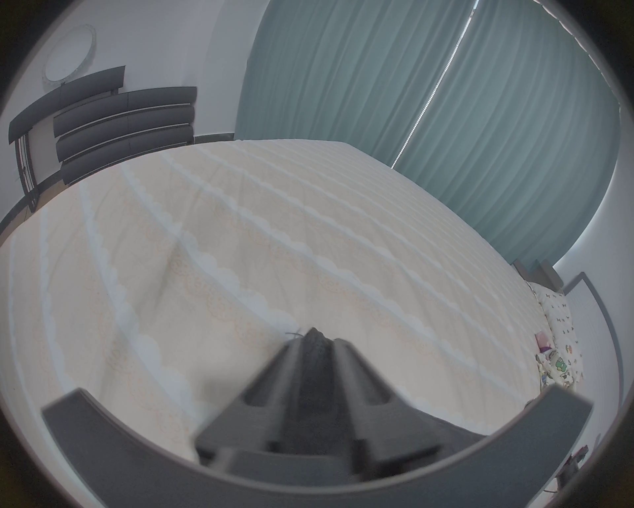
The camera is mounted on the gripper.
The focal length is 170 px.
Prompt: Estimate how far the spot at (207, 268) lies from the spot at (449, 155) in the physical scene. (in cm) Digits only.
Response: 140.6

Prompt: Where along the depth axis is the spot at (300, 274), counting from the camera, in cm? Digits only.
Response: 15.5

Prompt: Along the optical axis, what's the offset from the spot at (196, 218) to the spot at (241, 201), in cm? Digits only.
Response: 4.3

